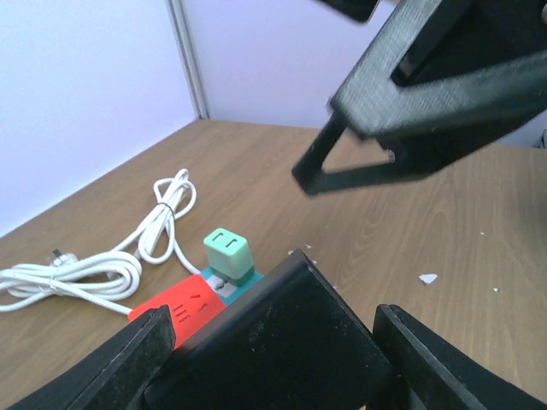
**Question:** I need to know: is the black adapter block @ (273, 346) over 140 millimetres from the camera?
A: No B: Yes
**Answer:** A: No

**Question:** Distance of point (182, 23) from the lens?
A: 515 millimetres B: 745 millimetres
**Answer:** B: 745 millimetres

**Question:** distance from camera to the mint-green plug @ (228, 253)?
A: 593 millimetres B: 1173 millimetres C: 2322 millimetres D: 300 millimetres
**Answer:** D: 300 millimetres

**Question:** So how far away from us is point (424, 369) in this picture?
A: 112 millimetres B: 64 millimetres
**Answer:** B: 64 millimetres

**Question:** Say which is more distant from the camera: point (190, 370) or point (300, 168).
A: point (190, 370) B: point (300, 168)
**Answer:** B: point (300, 168)

